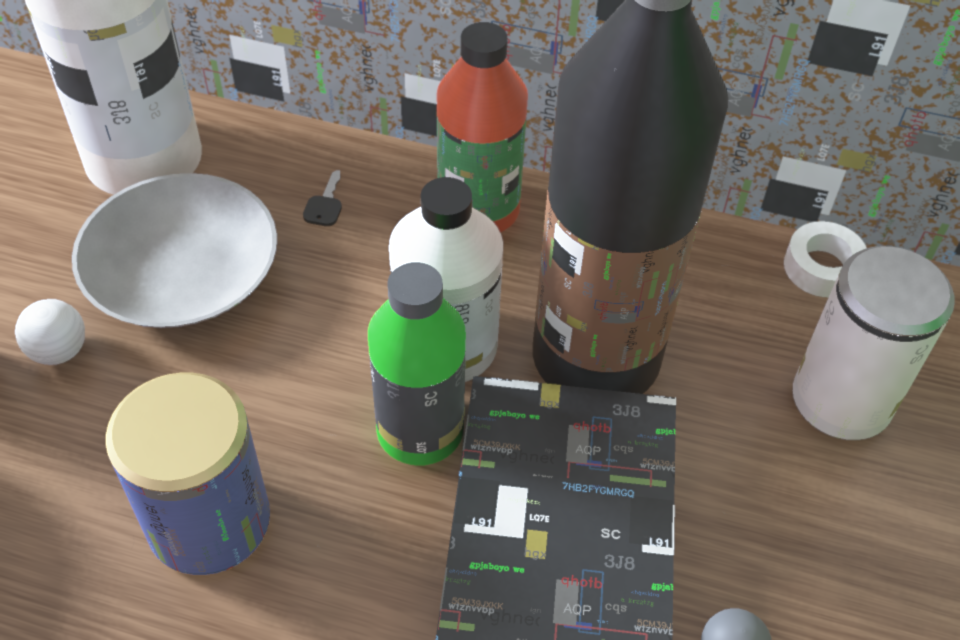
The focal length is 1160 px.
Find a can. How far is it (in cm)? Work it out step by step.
Position in the image: (871, 341)
Endpoints: (820, 318), (920, 368)
Size in pixels = sqrt((920 - 820)**2 + (368 - 318)**2) = 112 px
Physical size ~ 6.4 cm
Depth = focal length * physical size / size in pixels = 1160 * 6.4 / 112 = 66.3 cm
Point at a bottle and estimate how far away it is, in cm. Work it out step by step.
Position in the image: (418, 368)
Endpoints: (370, 364), (464, 364)
Size in pixels = 464 - 370 = 94 px
Physical size ~ 5.4 cm
Depth = focal length * physical size / size in pixels = 1160 * 5.4 / 94 = 66.6 cm
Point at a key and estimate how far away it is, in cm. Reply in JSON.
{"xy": [324, 205], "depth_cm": 85.7}
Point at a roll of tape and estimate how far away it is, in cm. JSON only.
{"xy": [819, 241], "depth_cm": 83.7}
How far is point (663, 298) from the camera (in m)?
0.683
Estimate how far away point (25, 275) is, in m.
0.815
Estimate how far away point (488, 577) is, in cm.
65.4
